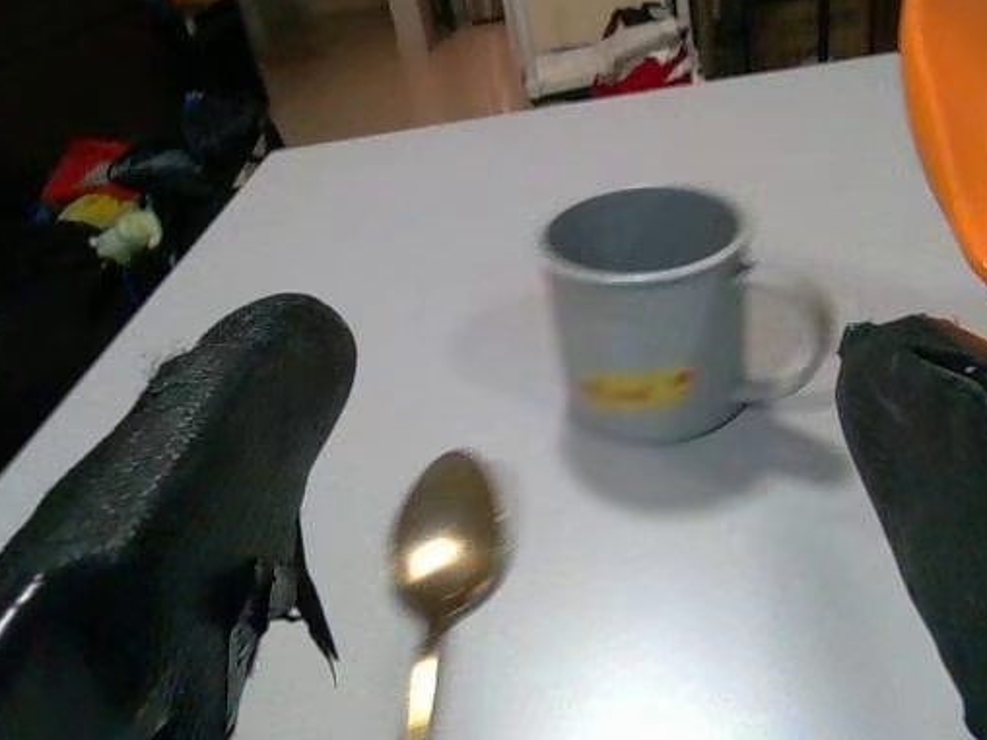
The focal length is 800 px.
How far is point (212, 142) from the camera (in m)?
1.272
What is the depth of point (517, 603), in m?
0.256
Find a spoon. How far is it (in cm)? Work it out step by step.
Pixel: (447, 535)
Endpoints: (401, 595), (486, 595)
Apparent span = 486 - 401 = 85 px
Physical span ≈ 2.8 cm
Distance from the camera = focal length * physical span / apparent span = 800 * 2.8 / 85 = 26.4 cm
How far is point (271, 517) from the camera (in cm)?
7.6
